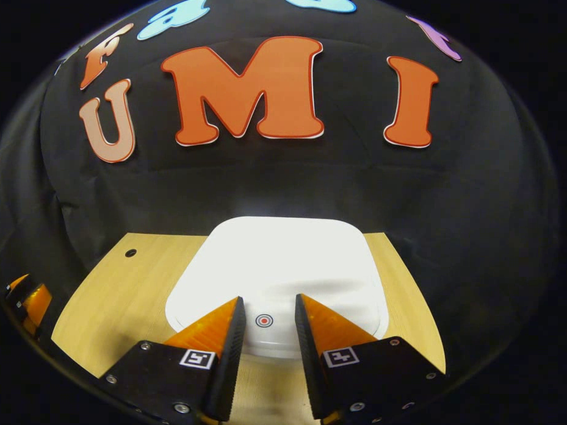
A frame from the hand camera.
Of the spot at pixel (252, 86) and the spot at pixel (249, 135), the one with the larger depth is the spot at pixel (249, 135).
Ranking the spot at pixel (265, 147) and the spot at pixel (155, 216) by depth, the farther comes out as the spot at pixel (155, 216).
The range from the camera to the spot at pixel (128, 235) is 616 millimetres.
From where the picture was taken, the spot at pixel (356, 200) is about 506 millimetres away.
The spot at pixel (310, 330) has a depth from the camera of 95 millimetres.
